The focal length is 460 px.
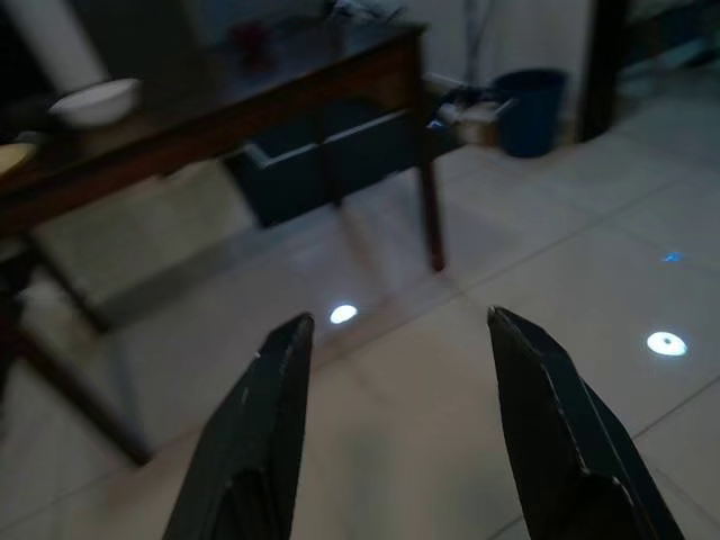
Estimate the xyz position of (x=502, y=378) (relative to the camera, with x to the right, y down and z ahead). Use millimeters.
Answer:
(30, 23, 100)

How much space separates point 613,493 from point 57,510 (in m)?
1.214

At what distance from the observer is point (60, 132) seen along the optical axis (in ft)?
2.821

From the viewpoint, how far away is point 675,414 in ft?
2.836

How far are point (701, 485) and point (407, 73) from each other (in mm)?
916

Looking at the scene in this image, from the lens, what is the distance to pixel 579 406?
73mm

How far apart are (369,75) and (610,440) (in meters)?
0.927

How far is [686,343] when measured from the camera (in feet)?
3.151

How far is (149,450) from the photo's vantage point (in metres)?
1.030

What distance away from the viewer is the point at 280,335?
92 millimetres

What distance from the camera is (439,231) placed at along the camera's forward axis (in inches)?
47.87

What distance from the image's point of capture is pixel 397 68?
0.926 m

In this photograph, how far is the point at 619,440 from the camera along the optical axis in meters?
0.070

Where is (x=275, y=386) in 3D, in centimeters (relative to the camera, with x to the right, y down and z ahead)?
(-1.5, 1.9, 7.7)

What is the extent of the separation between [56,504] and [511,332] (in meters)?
1.208

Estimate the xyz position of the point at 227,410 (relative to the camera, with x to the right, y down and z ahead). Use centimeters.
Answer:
(-2.3, 2.3, 7.7)
